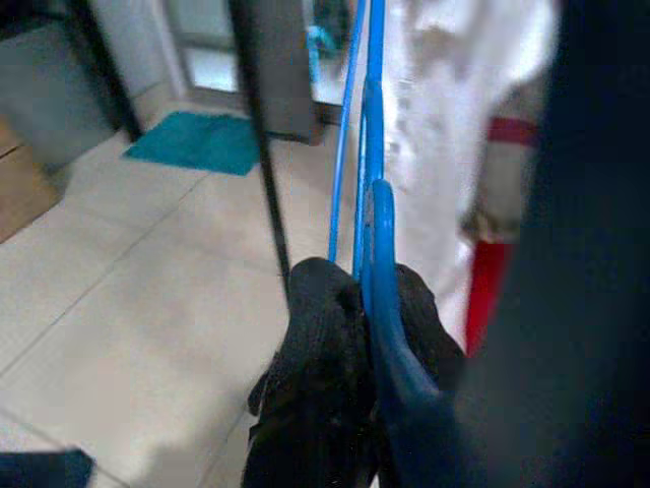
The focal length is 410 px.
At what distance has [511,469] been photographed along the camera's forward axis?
5.0 cm

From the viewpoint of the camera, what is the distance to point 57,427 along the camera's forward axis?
2.712 feet

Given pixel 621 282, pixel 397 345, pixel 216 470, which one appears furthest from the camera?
pixel 216 470

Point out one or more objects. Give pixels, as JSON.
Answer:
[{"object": "hanger", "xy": [371, 219]}]

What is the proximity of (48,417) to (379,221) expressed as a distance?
102.3 cm

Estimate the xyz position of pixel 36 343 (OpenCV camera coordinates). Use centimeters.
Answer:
(-67.8, 24.2, 96.5)

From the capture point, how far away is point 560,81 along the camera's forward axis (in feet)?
0.152

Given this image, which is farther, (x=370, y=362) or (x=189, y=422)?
(x=189, y=422)

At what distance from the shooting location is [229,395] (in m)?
0.859

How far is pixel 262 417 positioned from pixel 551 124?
0.056 metres

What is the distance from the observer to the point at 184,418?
83.2 cm

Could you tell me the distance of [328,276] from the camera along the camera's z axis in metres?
0.082

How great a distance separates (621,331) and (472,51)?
32.9 centimetres

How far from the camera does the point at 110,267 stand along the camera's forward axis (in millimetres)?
1124

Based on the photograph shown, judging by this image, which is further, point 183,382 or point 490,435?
point 183,382

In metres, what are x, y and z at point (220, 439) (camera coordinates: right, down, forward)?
(-0.203, 0.390, 0.803)

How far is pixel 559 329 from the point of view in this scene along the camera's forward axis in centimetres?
4.7
